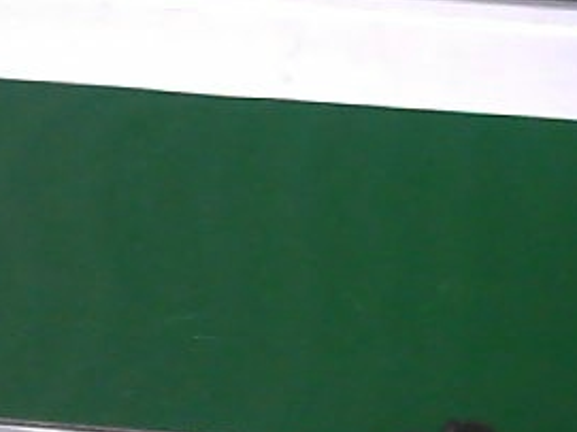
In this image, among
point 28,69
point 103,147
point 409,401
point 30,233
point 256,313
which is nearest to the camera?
point 409,401

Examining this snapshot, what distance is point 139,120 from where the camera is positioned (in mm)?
396

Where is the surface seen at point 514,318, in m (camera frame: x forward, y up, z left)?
(0.313, -0.031, -0.068)

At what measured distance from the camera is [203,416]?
299 mm

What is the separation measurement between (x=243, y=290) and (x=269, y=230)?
27mm

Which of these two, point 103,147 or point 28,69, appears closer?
point 103,147

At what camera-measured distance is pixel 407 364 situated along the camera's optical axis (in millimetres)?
304

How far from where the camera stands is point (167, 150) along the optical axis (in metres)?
0.383

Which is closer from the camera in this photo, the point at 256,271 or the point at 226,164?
the point at 256,271

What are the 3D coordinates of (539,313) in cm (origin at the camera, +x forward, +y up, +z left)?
(31.2, -3.0, -7.6)

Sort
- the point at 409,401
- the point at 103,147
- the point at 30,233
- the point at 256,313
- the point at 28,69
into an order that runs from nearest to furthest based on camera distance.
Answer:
the point at 409,401
the point at 256,313
the point at 30,233
the point at 103,147
the point at 28,69

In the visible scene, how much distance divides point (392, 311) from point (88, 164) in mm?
127

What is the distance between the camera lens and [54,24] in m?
0.560

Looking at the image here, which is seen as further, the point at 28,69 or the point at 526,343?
the point at 28,69

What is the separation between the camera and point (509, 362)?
0.301 metres

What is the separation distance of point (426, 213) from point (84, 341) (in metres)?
0.115

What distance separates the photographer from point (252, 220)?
353 mm

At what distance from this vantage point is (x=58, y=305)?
0.334 metres

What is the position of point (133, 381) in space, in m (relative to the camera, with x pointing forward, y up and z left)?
(0.310, -0.048, 0.044)

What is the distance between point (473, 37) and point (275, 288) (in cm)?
24.6

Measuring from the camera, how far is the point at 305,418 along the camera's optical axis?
11.61 inches

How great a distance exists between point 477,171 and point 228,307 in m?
0.100

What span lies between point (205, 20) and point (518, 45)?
16.2 centimetres
